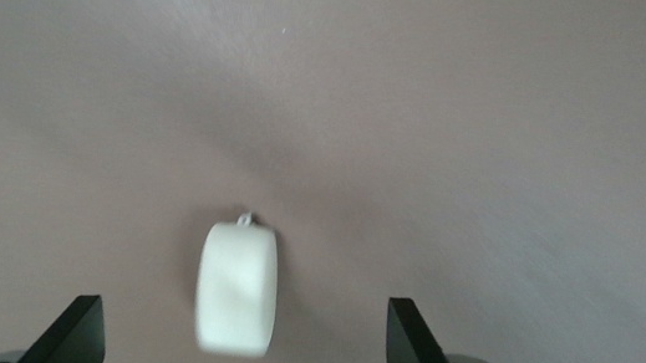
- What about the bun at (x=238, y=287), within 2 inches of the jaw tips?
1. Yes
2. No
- 2
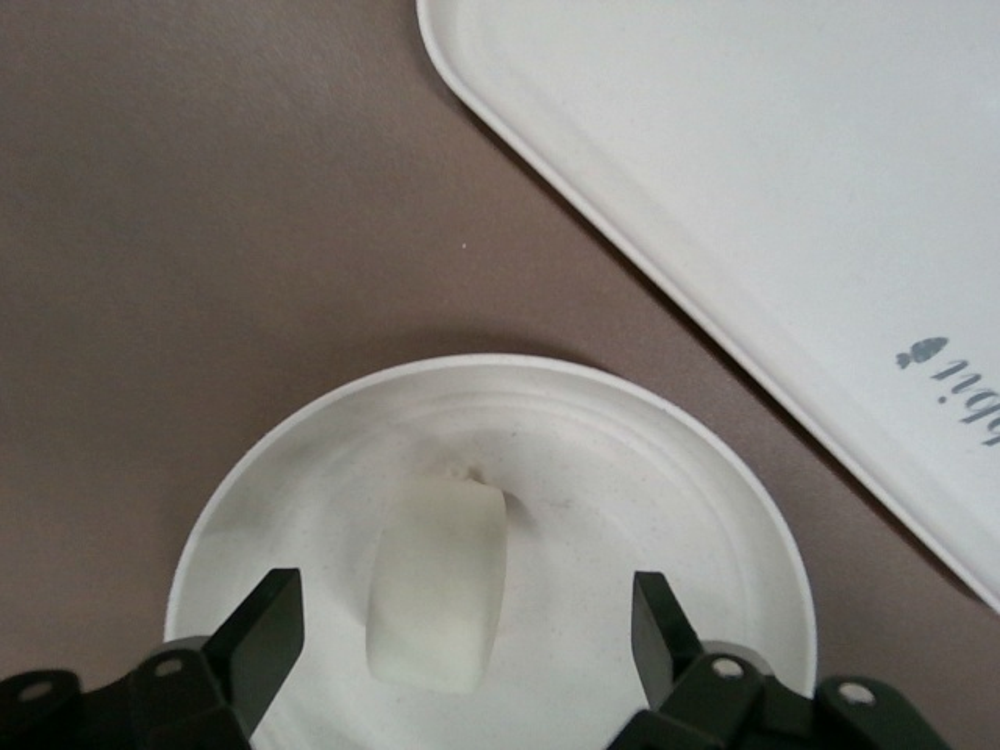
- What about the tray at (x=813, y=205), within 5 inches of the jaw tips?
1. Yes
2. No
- 2
